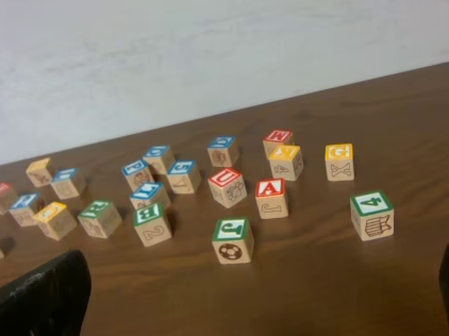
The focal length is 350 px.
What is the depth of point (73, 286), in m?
0.084
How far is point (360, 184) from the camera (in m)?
0.381
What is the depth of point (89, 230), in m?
0.392
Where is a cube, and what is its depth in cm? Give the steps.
Pixel: (151, 224)
Endpoints: (144, 207), (158, 243)
Span in the image = √((158 − 144)² + (243 − 207)²) = 39 px
Real span ≈ 4.1 cm
Distance from the camera = focal length × real span / span in the image = 350 × 4.1 / 39 = 36.8 cm
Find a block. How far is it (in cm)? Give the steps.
Pixel: (371, 206)
Endpoints: (368, 192), (377, 238)
Span in the image = √((377 − 368)² + (238 − 192)²) = 47 px
Real span ≈ 4.2 cm
Distance from the camera = focal length × real span / span in the image = 350 × 4.2 / 47 = 31.3 cm
